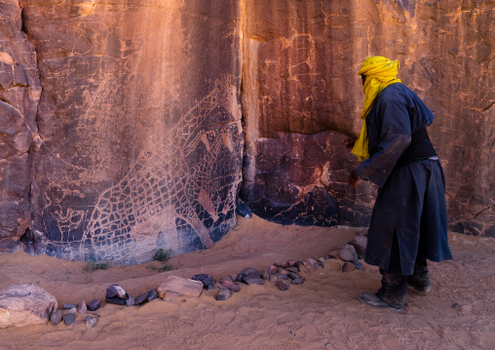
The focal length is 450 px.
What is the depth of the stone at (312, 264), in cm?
337.0
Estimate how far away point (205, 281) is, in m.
3.037
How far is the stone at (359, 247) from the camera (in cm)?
369.7
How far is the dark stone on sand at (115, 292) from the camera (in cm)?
278.9
